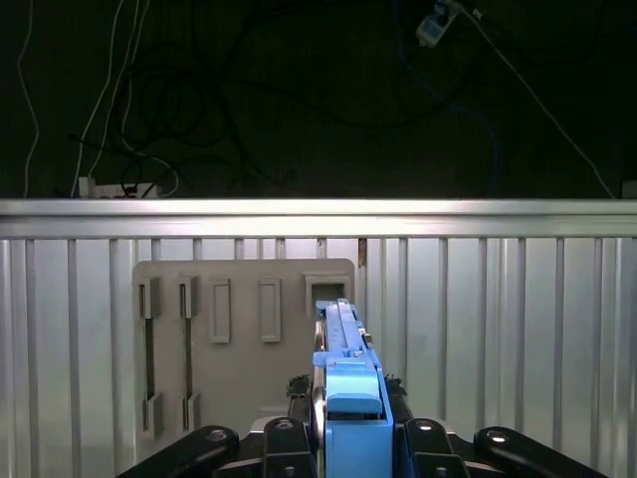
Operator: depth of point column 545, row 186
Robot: About 1.237 metres.
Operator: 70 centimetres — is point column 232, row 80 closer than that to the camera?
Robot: Nope.
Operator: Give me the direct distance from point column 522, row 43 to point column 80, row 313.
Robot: About 1.383 metres.
